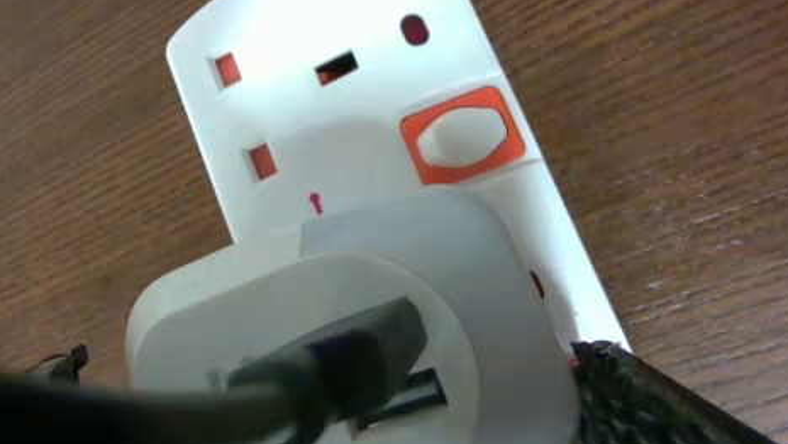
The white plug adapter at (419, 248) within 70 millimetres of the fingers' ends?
Yep

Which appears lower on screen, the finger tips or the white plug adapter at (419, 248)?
The finger tips

